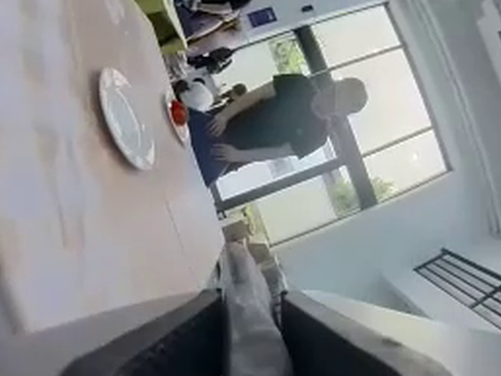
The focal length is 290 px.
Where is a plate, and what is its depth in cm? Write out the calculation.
Pixel: (115, 94)
Opposite edges: (104, 71), (146, 168)
Size in pixels = sqrt((146 - 104)**2 + (168 - 71)**2) = 106 px
Physical size ~ 13.9 cm
Distance from the camera = focal length * physical size / size in pixels = 290 * 13.9 / 106 = 38.0 cm
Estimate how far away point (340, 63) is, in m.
4.559
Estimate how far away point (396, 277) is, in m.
4.226
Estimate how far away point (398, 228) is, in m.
4.402
